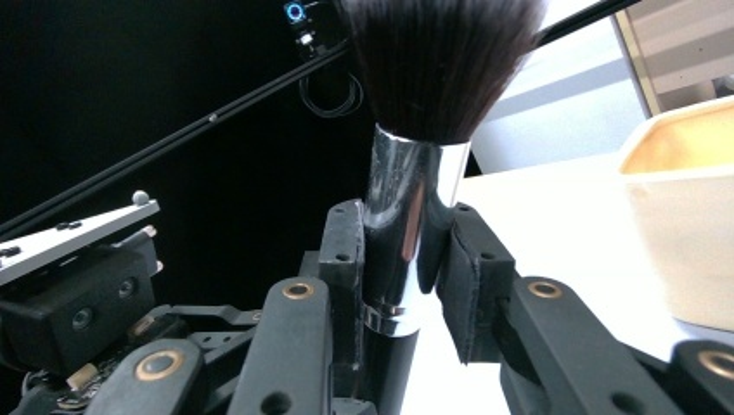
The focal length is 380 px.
From the image, the width of the chrome ferrule is estimated at 0.019 m.
From the lens, the pale yellow cup is about 0.184 m away.
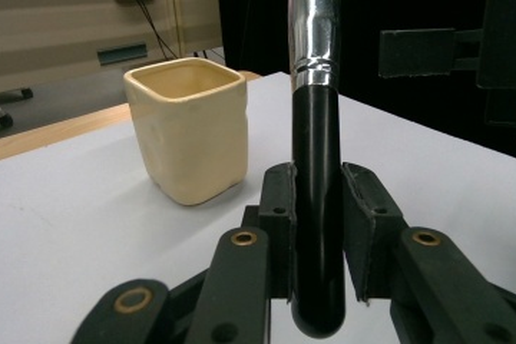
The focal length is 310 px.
From the image, the width of the cup is estimated at 0.099 m.
From the lens, the cup is about 0.260 m away.
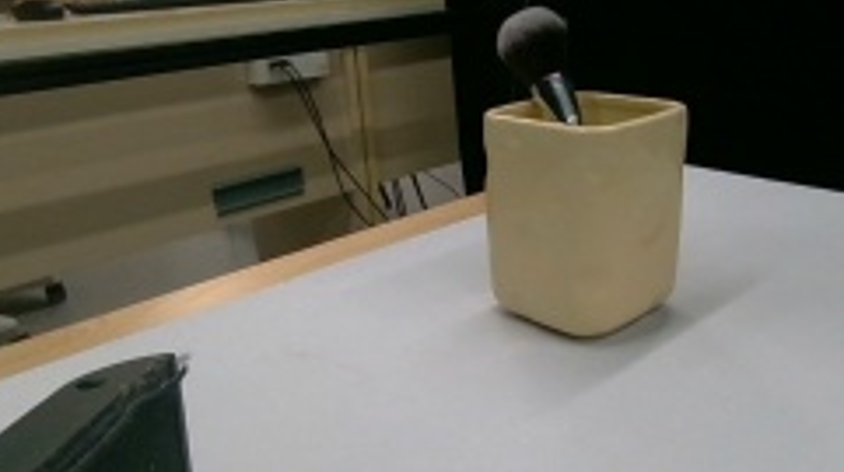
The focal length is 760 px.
From the lens, the cup at [583, 180] is about 0.351 m away.
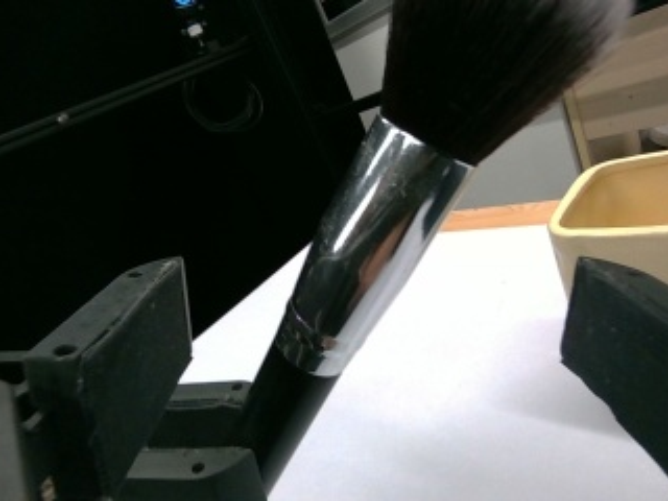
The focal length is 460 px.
From the lens, the chrome ferrule is about 0.078 m away.
